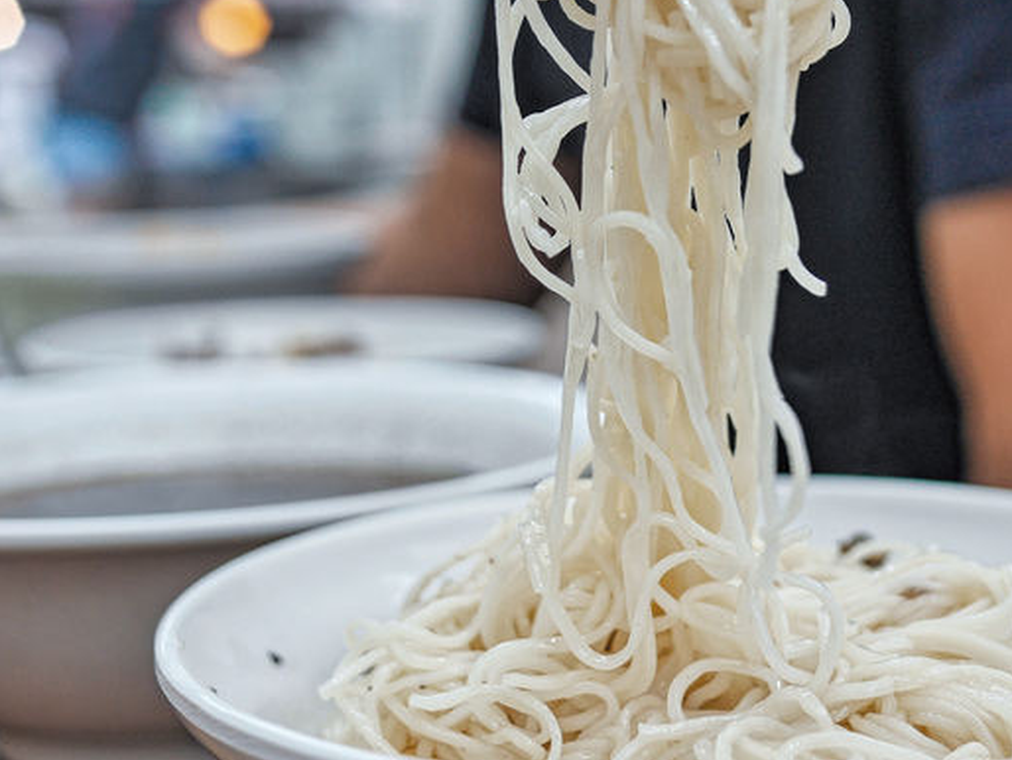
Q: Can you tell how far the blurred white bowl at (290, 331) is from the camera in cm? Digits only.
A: 67.1
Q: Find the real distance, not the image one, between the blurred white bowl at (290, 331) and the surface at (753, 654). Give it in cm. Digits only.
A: 35.7
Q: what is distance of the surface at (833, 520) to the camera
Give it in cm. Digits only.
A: 40.9
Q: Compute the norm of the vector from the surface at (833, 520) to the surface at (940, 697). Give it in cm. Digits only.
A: 6.5
